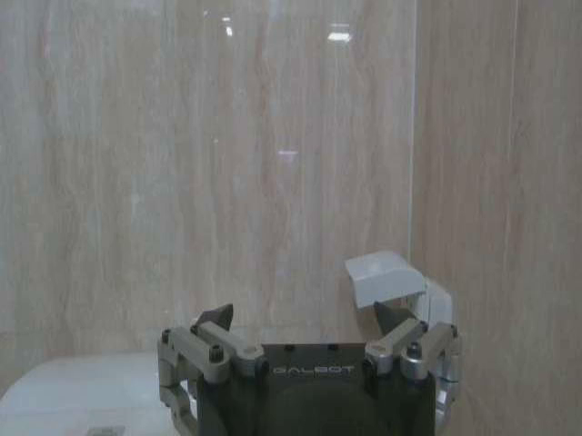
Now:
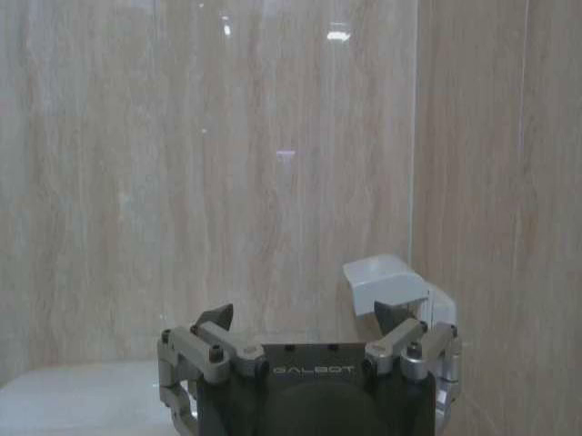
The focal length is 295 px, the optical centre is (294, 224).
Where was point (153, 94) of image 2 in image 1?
[163, 98]
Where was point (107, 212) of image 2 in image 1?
[120, 210]
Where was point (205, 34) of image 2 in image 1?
[213, 40]
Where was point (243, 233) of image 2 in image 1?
[249, 231]
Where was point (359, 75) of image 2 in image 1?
[361, 79]
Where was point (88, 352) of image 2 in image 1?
[102, 344]
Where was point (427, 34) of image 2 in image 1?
[426, 40]
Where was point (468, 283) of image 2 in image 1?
[463, 278]
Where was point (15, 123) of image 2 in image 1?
[34, 126]
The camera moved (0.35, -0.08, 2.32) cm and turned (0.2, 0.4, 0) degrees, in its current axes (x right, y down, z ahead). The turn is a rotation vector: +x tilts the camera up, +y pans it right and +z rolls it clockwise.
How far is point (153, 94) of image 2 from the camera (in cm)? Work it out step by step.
Match in image 1: (163, 98)
Lens distortion: small, but non-square pixels can throw off triangulation
Depth ~ 49.1 cm
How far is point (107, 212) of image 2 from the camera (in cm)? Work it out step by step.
Match in image 1: (120, 210)
Lens distortion: small
With the camera's turn undone = (120, 210) rotated by (-0.2, -0.4, 0) degrees = (117, 211)
Parallax in x = 117 - 107 = 10 px
Pixels from centre = 117 - 294 = -177 px
Depth = (focal length * move right - pixels from centre * move ahead) / parallax = (295 * 0.35 - (-177) * 2.32) / 10 = (103.25 - (-410.64)) / 10 = 513.89 / 10 = 51.4 cm
